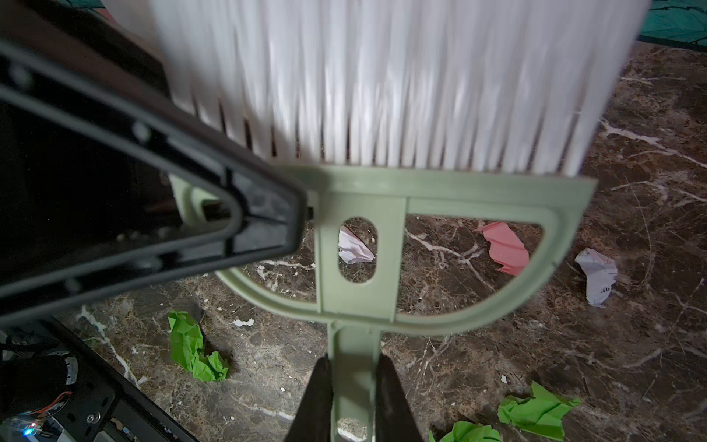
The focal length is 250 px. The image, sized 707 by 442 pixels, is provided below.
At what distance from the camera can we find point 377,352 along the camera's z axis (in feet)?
0.272

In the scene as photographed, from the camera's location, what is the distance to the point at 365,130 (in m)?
0.063

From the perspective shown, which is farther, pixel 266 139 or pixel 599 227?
pixel 599 227

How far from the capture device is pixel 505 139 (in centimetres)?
6.1

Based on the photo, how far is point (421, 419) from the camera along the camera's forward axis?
278mm

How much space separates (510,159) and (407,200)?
2.6 cm

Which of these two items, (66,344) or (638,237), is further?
(66,344)

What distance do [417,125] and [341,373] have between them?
0.245 feet

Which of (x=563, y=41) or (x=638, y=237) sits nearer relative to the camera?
(x=563, y=41)

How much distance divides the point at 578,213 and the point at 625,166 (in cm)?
38.7

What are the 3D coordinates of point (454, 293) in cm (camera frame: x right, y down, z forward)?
(12.8, 7.4, 30.6)

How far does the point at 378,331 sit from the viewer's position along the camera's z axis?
0.265 ft

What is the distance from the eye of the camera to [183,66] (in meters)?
0.063

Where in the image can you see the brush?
(439, 184)

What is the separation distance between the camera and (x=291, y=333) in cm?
32.6

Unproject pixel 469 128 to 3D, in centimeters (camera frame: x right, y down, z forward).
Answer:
(2.9, -2.3, 6.0)

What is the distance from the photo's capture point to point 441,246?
0.323 meters

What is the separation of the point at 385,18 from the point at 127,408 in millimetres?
498
